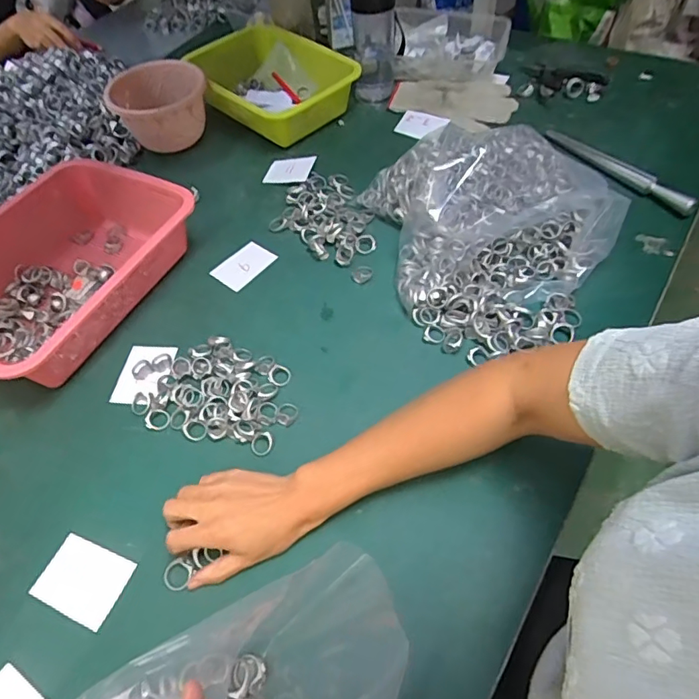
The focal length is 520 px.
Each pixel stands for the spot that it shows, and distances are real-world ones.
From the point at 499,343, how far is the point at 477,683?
0.315 meters

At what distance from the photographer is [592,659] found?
0.255m

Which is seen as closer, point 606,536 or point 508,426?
point 606,536

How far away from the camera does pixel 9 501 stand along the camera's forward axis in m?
0.496

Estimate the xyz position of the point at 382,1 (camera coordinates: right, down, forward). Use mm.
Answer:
(47, -501, 741)

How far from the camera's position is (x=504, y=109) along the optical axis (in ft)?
2.772

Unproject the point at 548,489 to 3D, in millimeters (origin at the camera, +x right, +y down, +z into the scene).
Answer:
(178, 125, 461)

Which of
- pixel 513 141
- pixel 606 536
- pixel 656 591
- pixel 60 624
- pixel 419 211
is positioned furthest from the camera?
pixel 513 141

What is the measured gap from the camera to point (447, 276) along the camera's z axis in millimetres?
604

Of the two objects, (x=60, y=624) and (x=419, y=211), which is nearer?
(x=60, y=624)

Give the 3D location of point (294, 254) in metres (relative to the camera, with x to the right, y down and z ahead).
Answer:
(-0.073, -0.125, 0.677)

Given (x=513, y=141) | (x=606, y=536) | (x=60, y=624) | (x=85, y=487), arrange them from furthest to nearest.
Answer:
(x=513, y=141) > (x=85, y=487) > (x=60, y=624) > (x=606, y=536)

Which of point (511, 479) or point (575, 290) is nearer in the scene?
point (511, 479)

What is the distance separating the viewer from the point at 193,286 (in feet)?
2.171

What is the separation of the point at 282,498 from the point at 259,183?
1.683ft

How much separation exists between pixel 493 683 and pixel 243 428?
30.6 cm

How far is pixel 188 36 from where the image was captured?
3.769ft

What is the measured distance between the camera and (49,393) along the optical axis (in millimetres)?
560

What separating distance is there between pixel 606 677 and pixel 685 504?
0.301 ft

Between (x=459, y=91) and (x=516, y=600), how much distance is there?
773mm

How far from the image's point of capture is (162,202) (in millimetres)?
666

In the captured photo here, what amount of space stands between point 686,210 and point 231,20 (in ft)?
3.128

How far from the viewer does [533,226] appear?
2.094 ft
